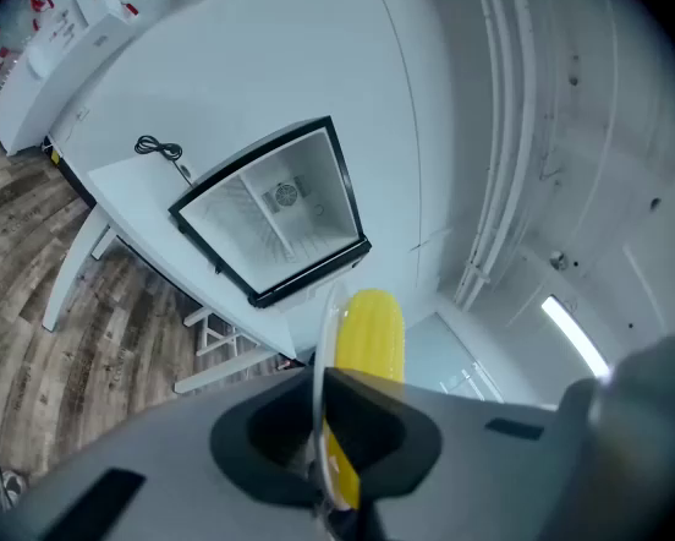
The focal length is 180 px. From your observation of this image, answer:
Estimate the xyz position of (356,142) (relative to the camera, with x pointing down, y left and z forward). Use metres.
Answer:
(-0.822, -0.131, 1.059)

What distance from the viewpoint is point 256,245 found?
0.709 metres

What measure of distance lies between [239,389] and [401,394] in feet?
0.234

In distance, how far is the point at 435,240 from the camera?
2.026 m

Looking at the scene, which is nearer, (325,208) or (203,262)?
(203,262)

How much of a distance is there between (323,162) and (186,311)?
1291 millimetres

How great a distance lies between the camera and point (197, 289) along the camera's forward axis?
37.0 cm

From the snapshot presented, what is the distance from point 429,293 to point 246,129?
3070 millimetres

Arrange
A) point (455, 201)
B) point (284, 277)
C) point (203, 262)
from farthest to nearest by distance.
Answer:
point (455, 201) → point (284, 277) → point (203, 262)

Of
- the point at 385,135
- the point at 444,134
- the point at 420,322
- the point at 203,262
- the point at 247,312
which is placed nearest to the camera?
the point at 203,262

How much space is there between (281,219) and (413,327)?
2.717 m

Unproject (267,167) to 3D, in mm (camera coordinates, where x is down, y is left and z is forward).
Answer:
(-351, 231, 550)

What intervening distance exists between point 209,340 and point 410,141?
6.728 feet

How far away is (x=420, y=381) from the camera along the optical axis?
2.241 m

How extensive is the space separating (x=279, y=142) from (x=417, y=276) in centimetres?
234.7

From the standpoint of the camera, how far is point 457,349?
7.557 feet

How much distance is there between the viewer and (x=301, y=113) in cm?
79.2

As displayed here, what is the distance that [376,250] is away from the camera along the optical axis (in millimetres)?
1738

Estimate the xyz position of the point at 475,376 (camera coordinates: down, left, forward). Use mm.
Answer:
(1417, -1905, 2003)

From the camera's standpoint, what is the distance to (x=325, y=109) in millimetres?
864

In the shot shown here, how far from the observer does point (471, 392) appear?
1.911m

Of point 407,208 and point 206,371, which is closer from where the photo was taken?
point 206,371

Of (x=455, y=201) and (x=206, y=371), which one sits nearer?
(x=206, y=371)
